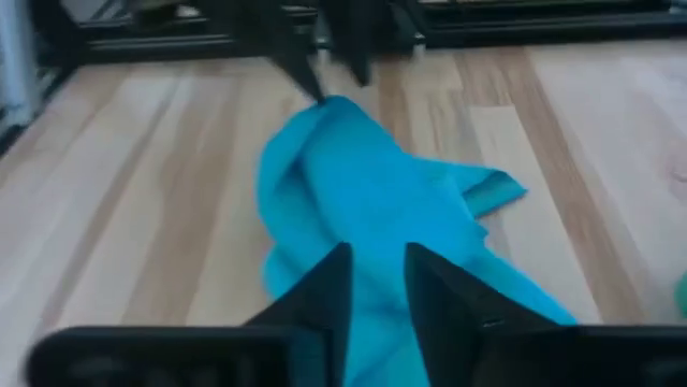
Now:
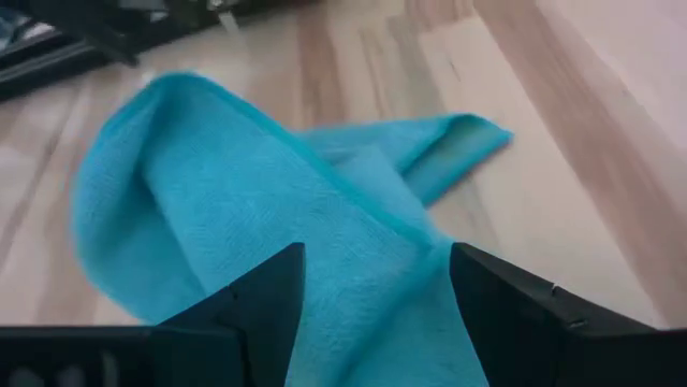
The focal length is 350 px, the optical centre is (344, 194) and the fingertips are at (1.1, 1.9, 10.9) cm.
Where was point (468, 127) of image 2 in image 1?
[502, 179]
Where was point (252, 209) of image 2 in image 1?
[373, 197]
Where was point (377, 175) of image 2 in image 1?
[451, 194]
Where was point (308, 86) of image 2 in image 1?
[385, 122]
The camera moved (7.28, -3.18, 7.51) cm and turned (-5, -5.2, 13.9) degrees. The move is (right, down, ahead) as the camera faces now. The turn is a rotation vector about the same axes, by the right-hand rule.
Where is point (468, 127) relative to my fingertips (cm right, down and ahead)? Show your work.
In image 1: (502, 179)
Lens distortion: small
With the camera's turn undone = (502, 179) rotated by (5, 5.2, -13.9) degrees = (531, 103)
Parallax in x = 531 − 468 = 63 px
Pixels from centre = 531 − 344 = 187 px
Depth = (focal length × move right − pixels from centre × move ahead) ÷ parallax = (350 × 7.28 − 187 × 7.51) ÷ 63 = (2548 − 1404.37) ÷ 63 = 1143.63 ÷ 63 = 18.2 cm
Right of the camera = (x − centre x) × depth ÷ focal length = (468 − 344) × 18.2 ÷ 350 = 6.4 cm
Down from the camera = (y − centre y) × depth ÷ focal length = (127 − 194) × 18.2 ÷ 350 = -3.5 cm
Offset = (right, down, depth) − fingertips = (6.4, -3.5, 18.2) − (1.1, 1.9, 10.9) = (5.3, -5.4, 7.3) cm
Would the fingertips close on that exact spot? no
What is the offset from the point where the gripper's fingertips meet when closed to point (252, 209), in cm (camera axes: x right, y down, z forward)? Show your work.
In image 1: (373, 197)
Lens distortion: small
With the camera's turn undone = (373, 197) rotated by (5, 5.2, -13.9) degrees = (401, 155)
Parallax in x = 401 − 252 = 149 px
Pixels from centre = 401 − 344 = 57 px
Depth = (focal length × move right − pixels from centre × move ahead) ÷ parallax = (350 × 7.28 − 57 × 7.51) ÷ 149 = (2548 − 428.07) ÷ 149 = 2119.93 ÷ 149 = 14.2 cm
Right of the camera = (x − centre x) × depth ÷ focal length = (252 − 344) × 14.2 ÷ 350 = -3.7 cm
Down from the camera = (y − centre y) × depth ÷ focal length = (209 − 194) × 14.2 ÷ 350 = 0.6 cm
Offset = (right, down, depth) − fingertips = (-3.7, 0.6, 14.2) − (1.1, 1.9, 10.9) = (-4.8, -1.3, 3.3) cm
Would the fingertips close on that exact spot? no
